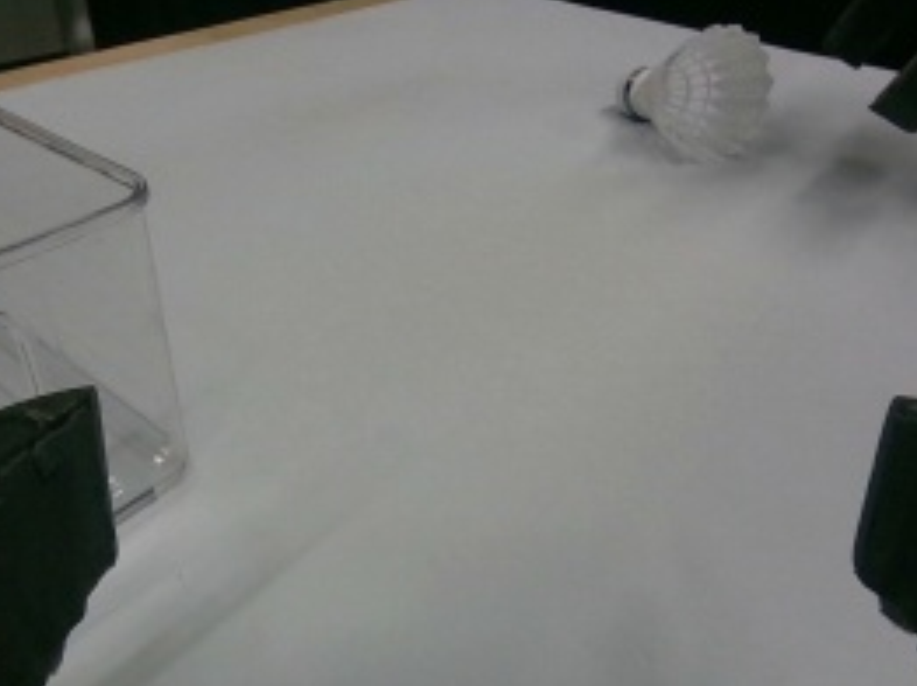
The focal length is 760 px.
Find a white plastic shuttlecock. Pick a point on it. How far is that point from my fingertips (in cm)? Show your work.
Where the fingertips would meet: pixel (478, 443), depth ~ 11.4 cm
White plastic shuttlecock: pixel (698, 96), depth ~ 38.0 cm
Ahead = object depth - fingertip depth = 38.0 - 11.4 = 26.6 cm
Right of the fingertips ~ 13.3 cm
Down from the fingertips ~ -15.7 cm
Straight-line distance = sqrt(ahead**2 + right**2 + down**2) = sqrt(26.6**2 + 13.3**2 + (-15.7)**2) = 33.6 cm
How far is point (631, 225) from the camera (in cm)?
32.2
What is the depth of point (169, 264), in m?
0.28
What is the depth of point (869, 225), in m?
0.34
